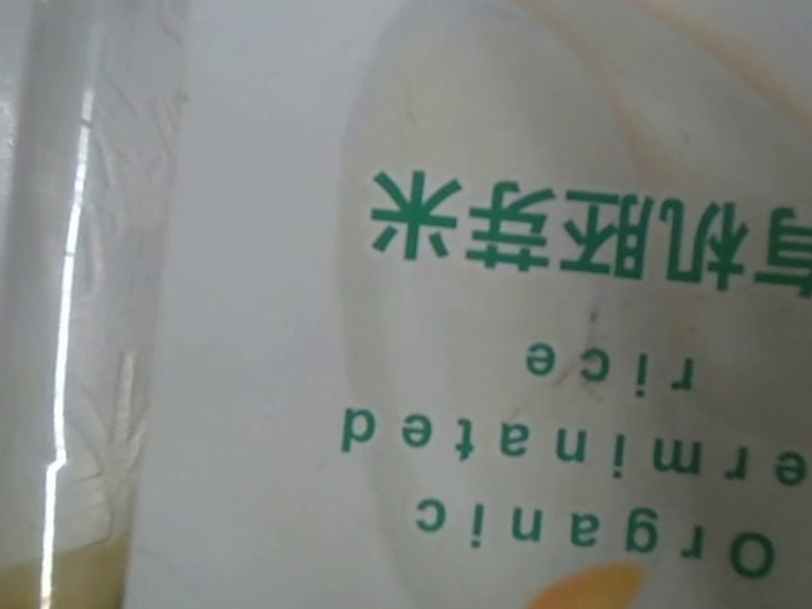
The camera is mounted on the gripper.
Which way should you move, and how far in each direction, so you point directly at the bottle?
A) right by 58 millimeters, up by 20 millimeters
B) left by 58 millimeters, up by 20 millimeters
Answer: B
